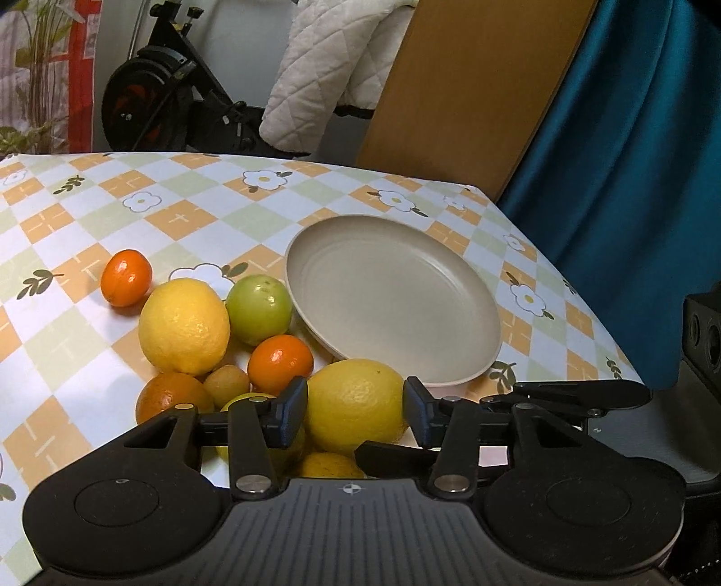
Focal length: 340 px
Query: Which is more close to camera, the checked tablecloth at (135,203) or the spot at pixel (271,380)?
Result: Between the checked tablecloth at (135,203) and the spot at pixel (271,380), the one more in the foreground is the spot at pixel (271,380).
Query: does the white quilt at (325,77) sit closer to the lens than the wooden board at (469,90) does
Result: no
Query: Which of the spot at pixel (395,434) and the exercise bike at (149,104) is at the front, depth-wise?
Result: Of the two, the spot at pixel (395,434) and the exercise bike at (149,104), the one nearest the camera is the spot at pixel (395,434).
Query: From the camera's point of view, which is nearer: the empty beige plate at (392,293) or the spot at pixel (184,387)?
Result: The empty beige plate at (392,293) and the spot at pixel (184,387) differ in depth, and the closer of them is the spot at pixel (184,387).
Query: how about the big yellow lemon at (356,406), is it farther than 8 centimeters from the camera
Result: yes
